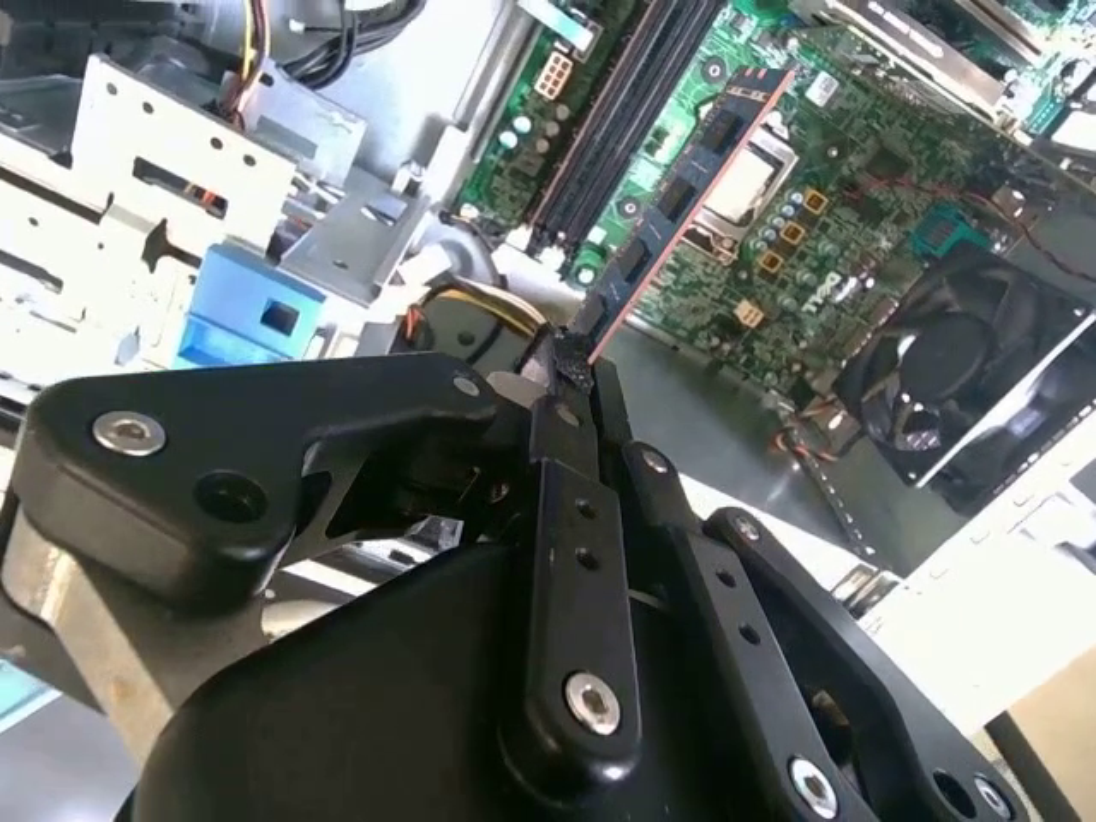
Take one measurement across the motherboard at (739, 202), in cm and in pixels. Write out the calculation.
Actual size ≈ 28.5 cm
Endpoints: (461, 202), (1048, 202)
Apparent size = 1048 − 461 = 587 px
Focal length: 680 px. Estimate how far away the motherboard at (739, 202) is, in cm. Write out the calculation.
Depth = focal length × actual size / apparent size = 680 × 28.5 / 587 = 33.0 cm
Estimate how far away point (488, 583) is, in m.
0.082
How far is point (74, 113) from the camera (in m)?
0.220
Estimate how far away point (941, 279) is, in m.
0.320
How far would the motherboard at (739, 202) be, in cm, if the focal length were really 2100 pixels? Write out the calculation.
Depth = focal length × actual size / apparent size = 2100 × 28.5 / 587 = 102.0 cm
